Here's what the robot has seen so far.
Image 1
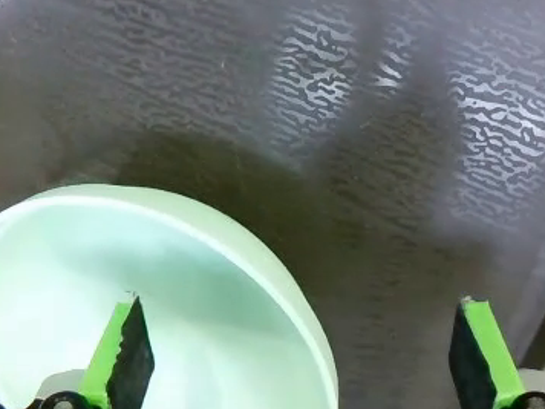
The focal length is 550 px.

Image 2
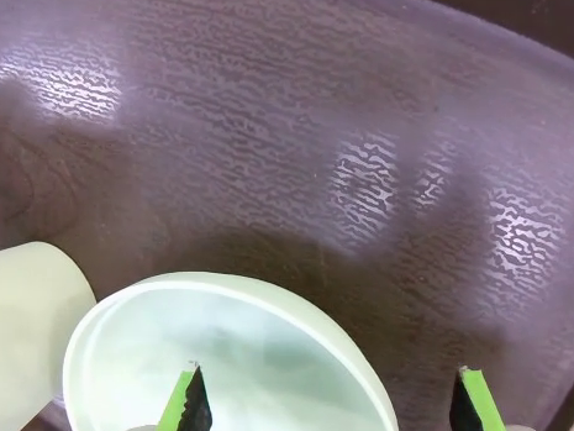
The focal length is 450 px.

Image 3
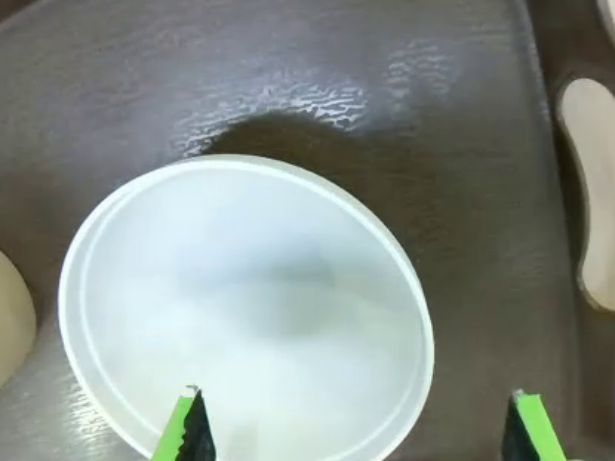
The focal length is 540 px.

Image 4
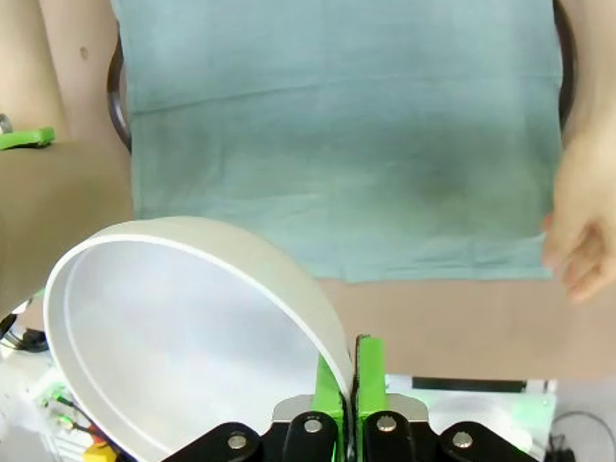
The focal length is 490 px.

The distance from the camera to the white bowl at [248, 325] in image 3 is 7.9in.
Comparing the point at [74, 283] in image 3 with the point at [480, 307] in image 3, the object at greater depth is the point at [480, 307] in image 3.
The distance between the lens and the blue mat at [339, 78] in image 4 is 16.0in.
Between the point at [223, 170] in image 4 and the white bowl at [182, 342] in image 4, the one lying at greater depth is the point at [223, 170] in image 4.
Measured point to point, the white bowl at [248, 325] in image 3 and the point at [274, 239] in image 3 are 1.4in apart.
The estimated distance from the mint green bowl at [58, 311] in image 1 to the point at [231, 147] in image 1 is 2.9in.
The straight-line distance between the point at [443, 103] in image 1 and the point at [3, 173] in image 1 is 5.9in.
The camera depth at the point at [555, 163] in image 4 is 14.1in.
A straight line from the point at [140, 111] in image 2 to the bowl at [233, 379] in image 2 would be 4.3in long.
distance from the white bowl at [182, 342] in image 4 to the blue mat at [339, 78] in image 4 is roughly 11.6in
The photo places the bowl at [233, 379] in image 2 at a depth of 6.5in.
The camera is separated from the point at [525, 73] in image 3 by 6.5in.
